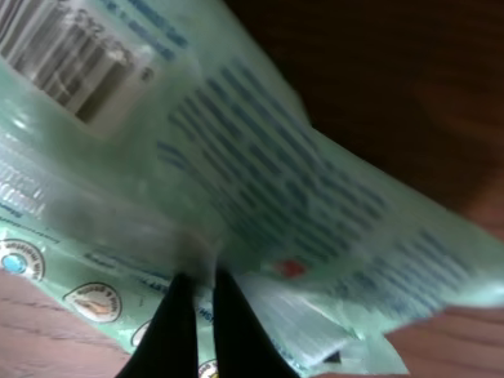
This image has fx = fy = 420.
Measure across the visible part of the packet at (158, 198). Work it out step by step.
True size ≈ 7.5 cm
Endpoints: (66, 302), (274, 68)
Size in the image = √((274 - 66)² + (302 - 68)²) = 313 px
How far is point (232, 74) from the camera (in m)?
0.085
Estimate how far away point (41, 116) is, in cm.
8.4
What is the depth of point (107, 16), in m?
0.078
